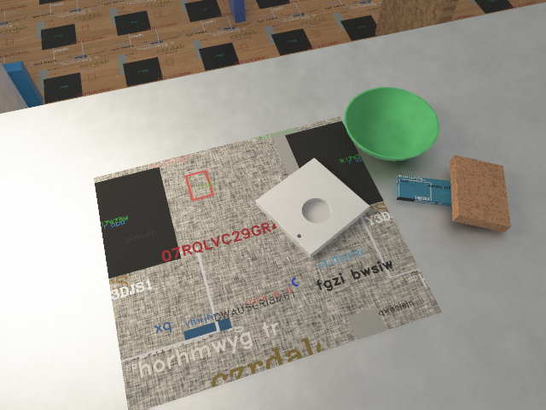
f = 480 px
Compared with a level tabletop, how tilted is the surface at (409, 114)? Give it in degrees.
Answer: 43
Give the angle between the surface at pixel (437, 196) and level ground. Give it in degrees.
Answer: 0
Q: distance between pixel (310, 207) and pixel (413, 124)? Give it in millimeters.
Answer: 237
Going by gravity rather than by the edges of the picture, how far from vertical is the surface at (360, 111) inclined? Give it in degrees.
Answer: 42
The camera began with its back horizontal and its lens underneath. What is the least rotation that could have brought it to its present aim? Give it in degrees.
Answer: 32
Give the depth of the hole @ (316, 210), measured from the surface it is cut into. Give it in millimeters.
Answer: 10
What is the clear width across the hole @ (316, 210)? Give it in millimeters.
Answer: 44
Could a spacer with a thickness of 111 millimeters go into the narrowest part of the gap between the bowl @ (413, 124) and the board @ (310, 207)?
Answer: nope
